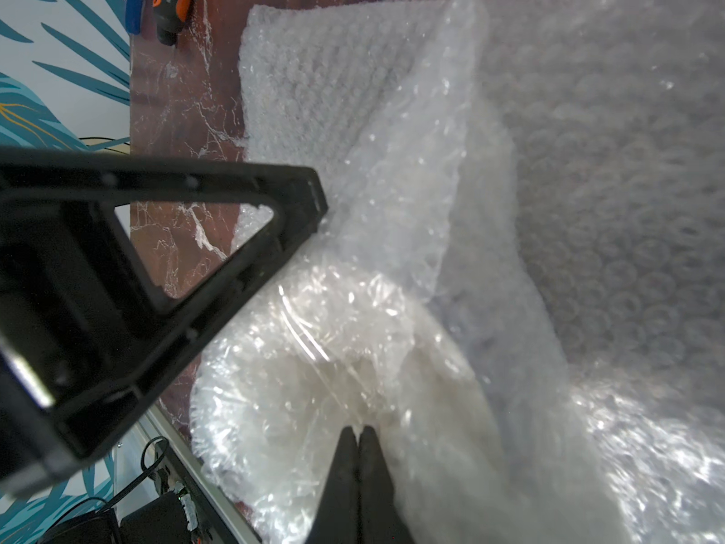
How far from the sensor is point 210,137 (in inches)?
11.69

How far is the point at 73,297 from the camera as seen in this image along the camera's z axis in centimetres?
6.4

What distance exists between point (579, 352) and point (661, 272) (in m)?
0.040

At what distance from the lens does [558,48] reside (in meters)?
0.125

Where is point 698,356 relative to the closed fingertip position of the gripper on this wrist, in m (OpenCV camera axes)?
(0.119, -0.022, 0.014)

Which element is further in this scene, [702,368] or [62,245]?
[702,368]

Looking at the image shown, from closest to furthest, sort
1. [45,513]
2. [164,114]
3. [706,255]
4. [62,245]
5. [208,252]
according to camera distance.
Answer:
[62,245]
[706,255]
[208,252]
[164,114]
[45,513]

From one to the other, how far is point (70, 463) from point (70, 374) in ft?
0.053

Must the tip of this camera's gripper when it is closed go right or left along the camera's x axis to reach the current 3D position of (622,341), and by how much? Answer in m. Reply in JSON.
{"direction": "right", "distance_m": 0.102}

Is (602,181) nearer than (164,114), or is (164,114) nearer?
(602,181)

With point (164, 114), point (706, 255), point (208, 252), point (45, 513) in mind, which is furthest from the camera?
point (45, 513)

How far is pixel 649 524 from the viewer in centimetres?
12.0

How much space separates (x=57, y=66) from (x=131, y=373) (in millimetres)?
583

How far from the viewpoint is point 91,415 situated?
6.4cm

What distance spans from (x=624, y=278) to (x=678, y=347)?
2.7 cm

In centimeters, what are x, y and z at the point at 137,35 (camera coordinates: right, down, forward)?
(-29.8, -29.0, 39.1)

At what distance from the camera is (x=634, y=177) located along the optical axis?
115 mm

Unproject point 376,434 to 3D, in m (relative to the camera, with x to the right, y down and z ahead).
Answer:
(0.004, 0.040, 0.082)

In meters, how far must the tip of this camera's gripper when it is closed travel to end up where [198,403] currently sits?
0.062

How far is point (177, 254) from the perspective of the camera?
1.192ft

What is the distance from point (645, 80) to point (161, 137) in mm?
443

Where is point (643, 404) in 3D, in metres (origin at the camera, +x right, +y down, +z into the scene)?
(0.107, 0.047, 0.119)

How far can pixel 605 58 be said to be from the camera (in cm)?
11.7

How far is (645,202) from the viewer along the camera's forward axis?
11.4cm

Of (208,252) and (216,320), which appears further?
(208,252)

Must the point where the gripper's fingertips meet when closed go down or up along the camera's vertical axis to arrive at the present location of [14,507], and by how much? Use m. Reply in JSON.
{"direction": "down", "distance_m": 0.311}

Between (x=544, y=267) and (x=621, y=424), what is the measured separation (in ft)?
0.208
